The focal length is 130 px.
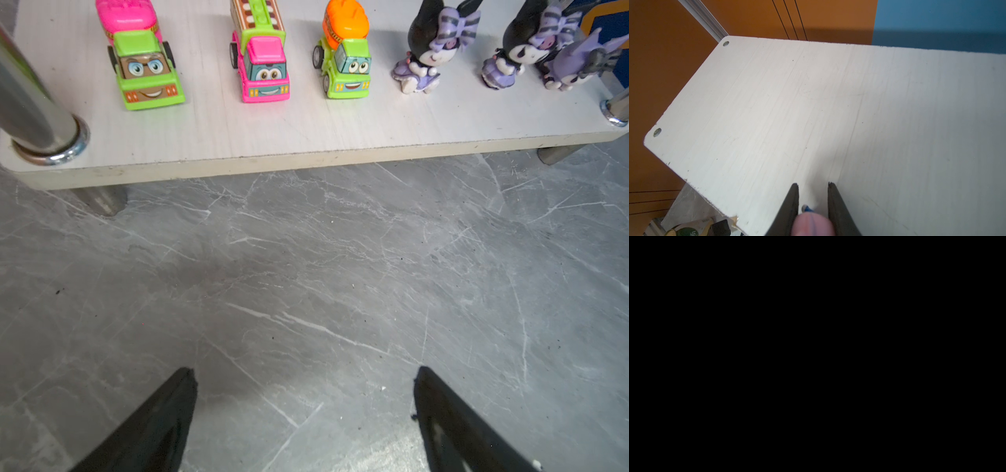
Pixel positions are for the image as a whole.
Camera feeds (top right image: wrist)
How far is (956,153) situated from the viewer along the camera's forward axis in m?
0.091

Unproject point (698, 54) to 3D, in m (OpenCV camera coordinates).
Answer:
(-0.463, -0.229, 0.533)

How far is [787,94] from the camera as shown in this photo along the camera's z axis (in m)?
0.150

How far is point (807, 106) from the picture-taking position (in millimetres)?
137

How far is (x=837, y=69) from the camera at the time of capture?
14.6 cm

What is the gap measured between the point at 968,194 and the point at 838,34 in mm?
396

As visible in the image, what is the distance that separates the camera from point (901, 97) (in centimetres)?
11.6

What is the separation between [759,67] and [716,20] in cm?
54.9

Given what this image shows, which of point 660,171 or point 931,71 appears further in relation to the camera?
point 660,171

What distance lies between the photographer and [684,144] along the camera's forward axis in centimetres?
15.9

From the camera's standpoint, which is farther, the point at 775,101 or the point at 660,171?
the point at 660,171

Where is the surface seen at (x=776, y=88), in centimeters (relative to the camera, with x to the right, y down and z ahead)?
(-4.4, -3.0, 15.9)

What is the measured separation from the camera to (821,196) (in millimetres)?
101

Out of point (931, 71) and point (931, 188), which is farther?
point (931, 71)

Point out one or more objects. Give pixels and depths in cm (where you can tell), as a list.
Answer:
- top shelf (833,102): 13.1 cm
- pink-hatted figurine (812,222)

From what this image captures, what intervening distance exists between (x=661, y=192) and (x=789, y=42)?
77.8cm

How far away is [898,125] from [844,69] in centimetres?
7.4

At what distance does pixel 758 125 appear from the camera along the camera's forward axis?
143mm
